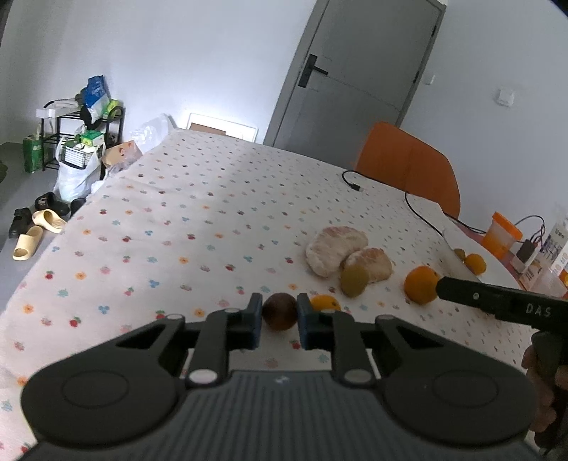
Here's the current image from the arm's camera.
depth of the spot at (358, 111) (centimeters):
161.0
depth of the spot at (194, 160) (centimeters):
36.0
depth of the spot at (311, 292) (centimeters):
21.6
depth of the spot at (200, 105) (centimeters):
149.4
